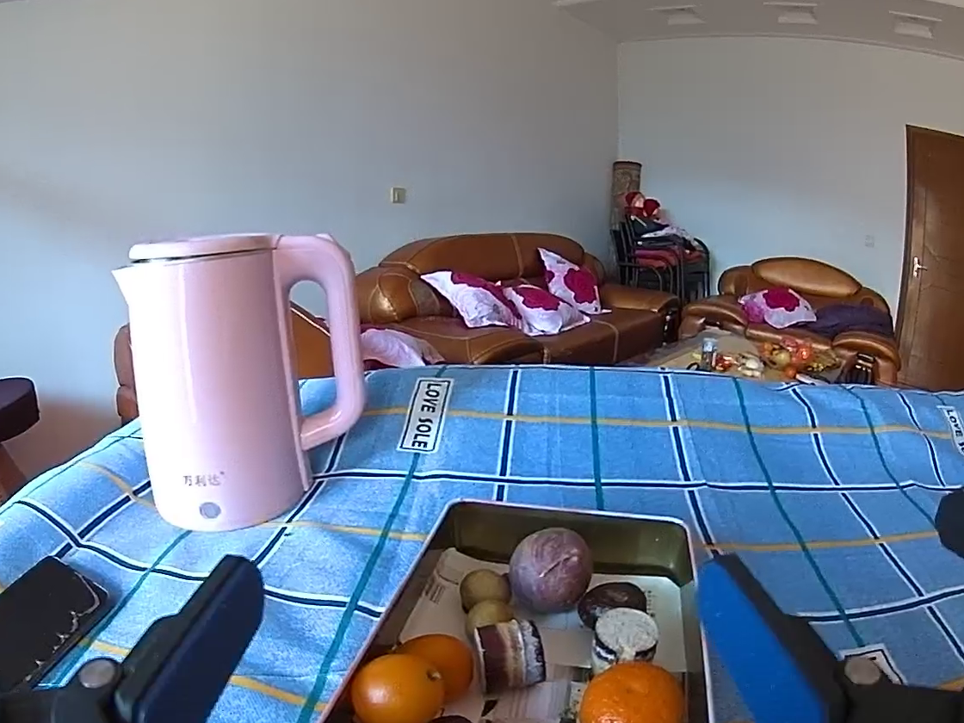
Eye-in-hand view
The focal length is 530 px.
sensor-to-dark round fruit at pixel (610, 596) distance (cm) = 26.7
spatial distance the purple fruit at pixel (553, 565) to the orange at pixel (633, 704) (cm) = 9.5
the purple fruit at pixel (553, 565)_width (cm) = 4.5
